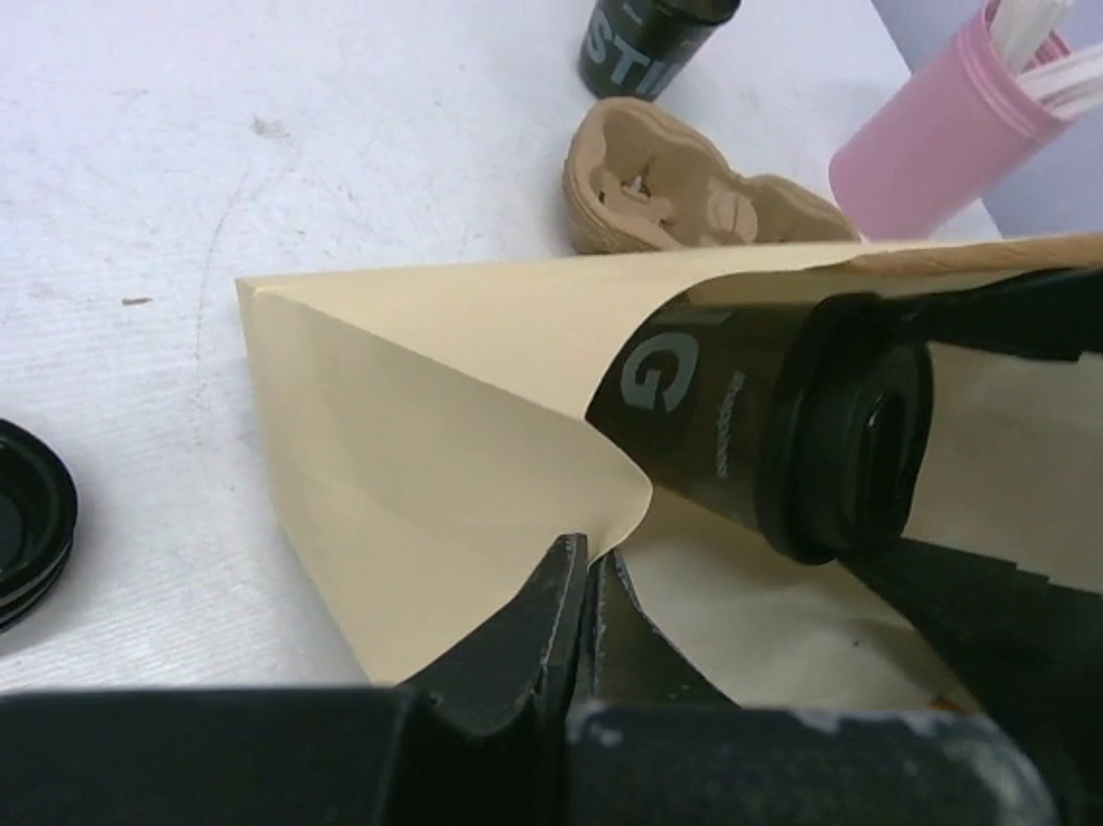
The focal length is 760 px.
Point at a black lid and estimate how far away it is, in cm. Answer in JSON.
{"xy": [35, 483], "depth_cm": 29.2}
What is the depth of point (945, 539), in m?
0.253
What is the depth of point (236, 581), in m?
0.341
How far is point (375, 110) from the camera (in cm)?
45.7
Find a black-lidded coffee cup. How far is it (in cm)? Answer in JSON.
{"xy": [783, 415], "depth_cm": 21.0}
